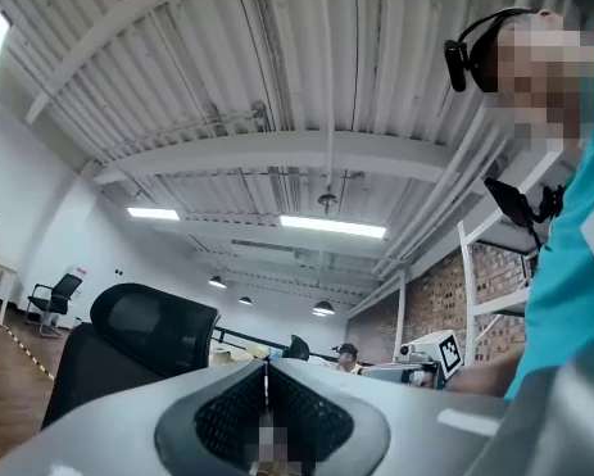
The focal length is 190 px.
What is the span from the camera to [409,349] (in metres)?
0.34

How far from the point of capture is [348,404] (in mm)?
48

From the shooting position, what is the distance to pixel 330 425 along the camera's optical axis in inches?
1.88

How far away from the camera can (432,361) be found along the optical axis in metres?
0.29

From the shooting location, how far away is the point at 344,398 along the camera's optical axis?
5.2 cm

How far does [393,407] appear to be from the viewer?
4.7 cm

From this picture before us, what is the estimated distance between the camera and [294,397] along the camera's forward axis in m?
0.07

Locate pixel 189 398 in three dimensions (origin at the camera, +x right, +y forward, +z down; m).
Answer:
(-0.033, 0.042, 0.050)

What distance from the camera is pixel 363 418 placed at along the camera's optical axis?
0.139ft

